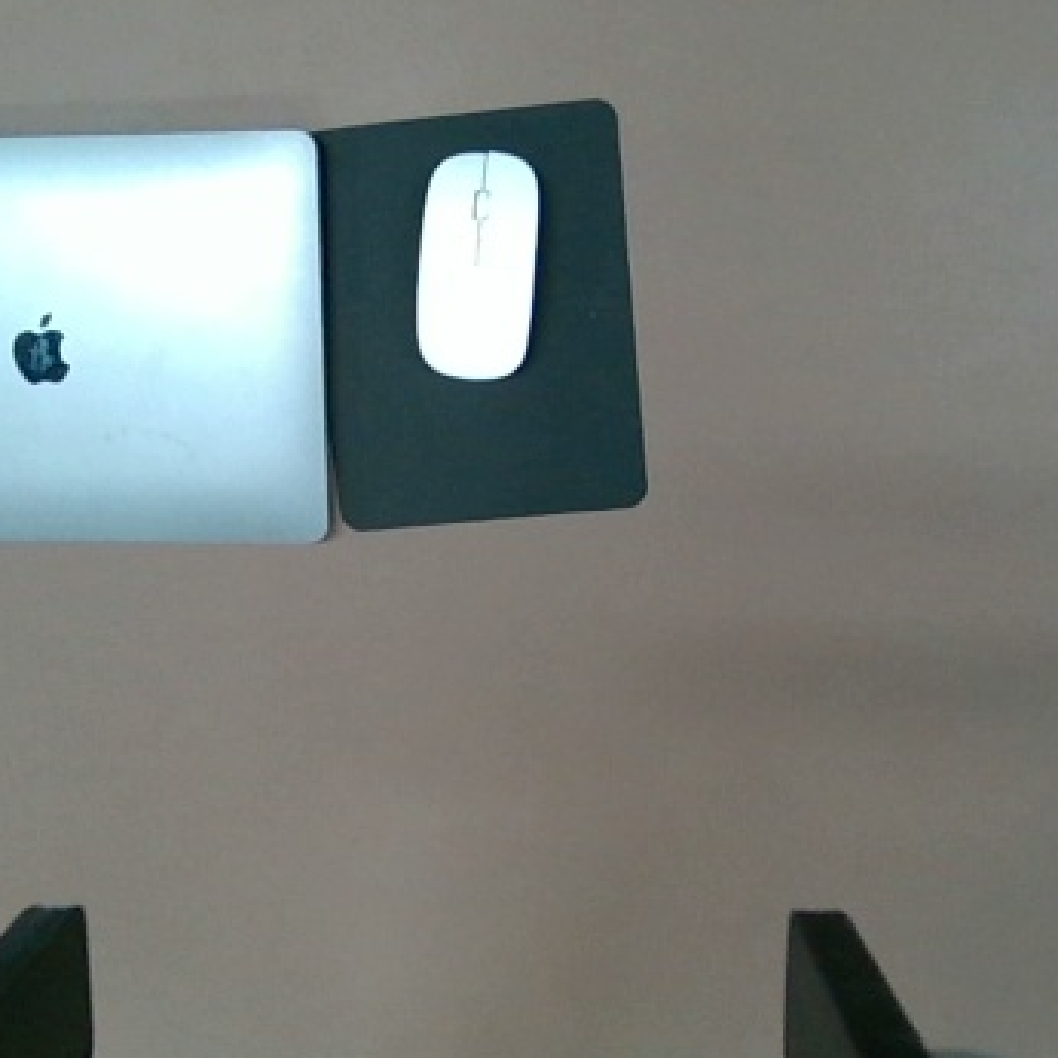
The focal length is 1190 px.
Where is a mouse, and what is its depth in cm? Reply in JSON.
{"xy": [484, 197], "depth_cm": 59.1}
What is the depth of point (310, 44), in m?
0.598
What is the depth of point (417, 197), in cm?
60.8
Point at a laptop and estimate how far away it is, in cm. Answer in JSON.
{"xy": [44, 340], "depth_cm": 61.9}
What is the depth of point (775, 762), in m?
0.649
